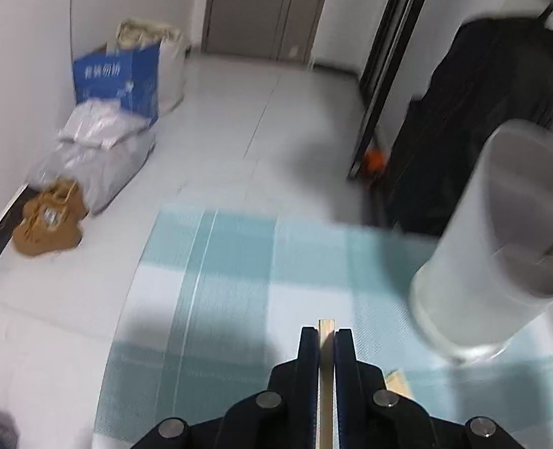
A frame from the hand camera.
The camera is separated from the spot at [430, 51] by 0.842m.
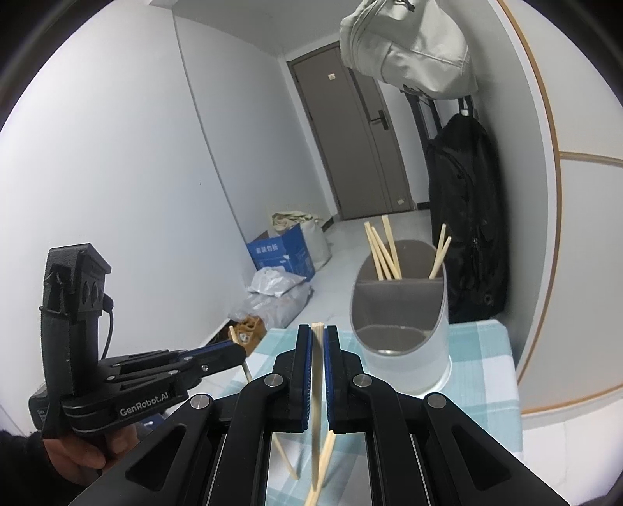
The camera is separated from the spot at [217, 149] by 1.273m.
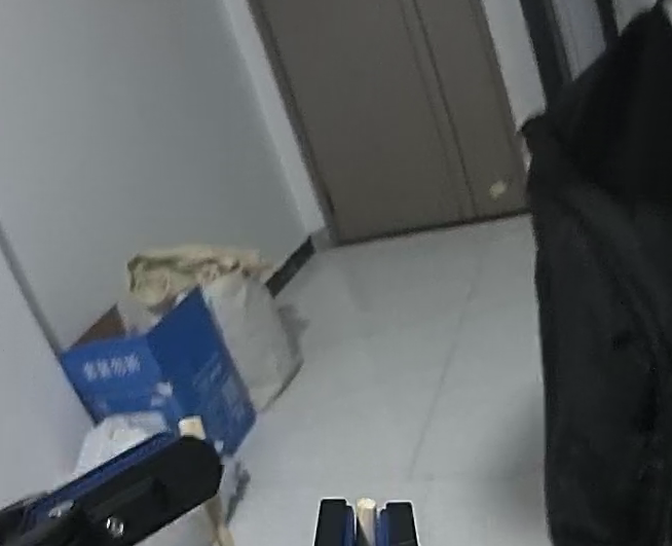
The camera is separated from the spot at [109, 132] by 1.631m.
